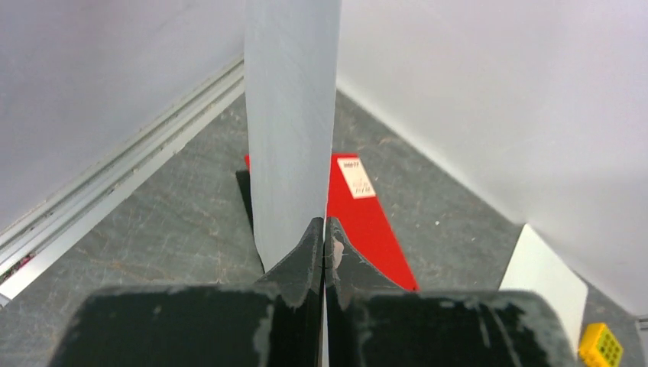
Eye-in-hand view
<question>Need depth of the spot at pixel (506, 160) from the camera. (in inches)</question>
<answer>~28.3 inches</answer>
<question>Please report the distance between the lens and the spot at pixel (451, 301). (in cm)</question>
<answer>~3.2 centimetres</answer>
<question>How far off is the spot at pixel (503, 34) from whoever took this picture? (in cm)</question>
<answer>~55.8 centimetres</answer>
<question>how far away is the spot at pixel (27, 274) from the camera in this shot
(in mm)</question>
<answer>~369 millimetres</answer>
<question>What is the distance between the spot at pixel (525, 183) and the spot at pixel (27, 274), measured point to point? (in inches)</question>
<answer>~34.2 inches</answer>
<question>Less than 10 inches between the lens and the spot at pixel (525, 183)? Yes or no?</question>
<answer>no</answer>
